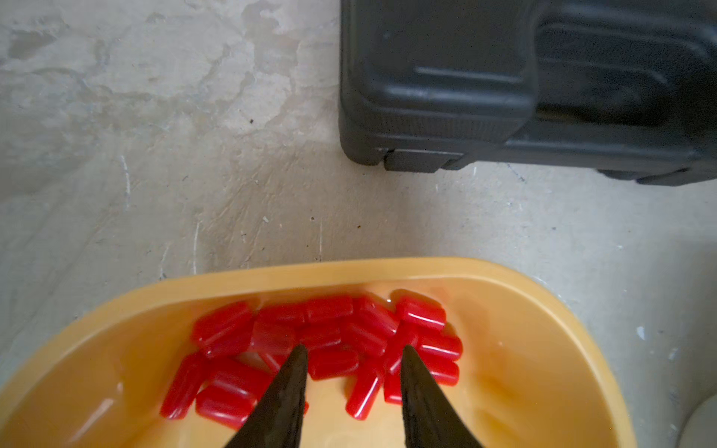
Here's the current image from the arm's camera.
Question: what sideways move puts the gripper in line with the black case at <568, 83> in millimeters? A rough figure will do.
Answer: Right by 108 mm

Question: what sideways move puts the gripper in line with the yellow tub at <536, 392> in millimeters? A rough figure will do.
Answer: Right by 65 mm

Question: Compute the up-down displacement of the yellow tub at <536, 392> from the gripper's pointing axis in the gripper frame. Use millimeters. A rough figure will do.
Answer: Down by 5 mm

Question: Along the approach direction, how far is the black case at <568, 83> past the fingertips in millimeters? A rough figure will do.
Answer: 80 mm

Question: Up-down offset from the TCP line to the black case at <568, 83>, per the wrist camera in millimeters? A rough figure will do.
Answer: Up by 89 mm

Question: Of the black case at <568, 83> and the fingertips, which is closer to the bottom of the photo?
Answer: The fingertips

